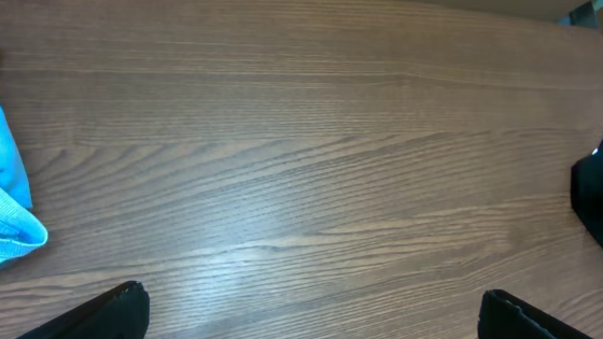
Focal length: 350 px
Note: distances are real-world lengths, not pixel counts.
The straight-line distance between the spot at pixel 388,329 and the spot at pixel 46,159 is 16.0 inches.
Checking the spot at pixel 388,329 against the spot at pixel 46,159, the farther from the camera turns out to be the spot at pixel 388,329.
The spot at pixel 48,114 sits 14.3 inches from the camera.
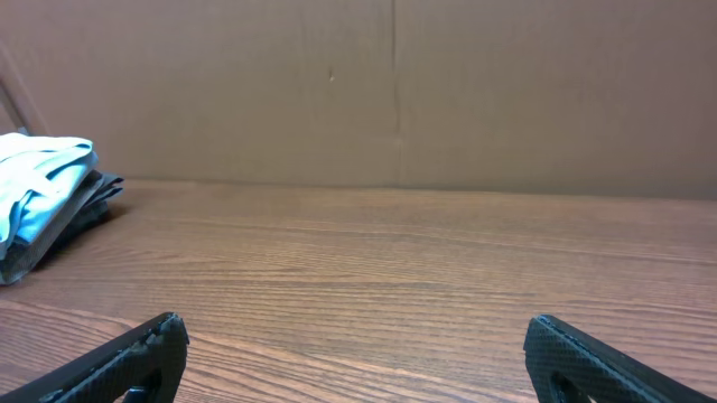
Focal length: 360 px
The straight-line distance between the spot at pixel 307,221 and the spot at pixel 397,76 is 10.2 inches.
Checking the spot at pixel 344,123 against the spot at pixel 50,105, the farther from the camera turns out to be the spot at pixel 50,105.
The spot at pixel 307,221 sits 22.2 inches from the camera.
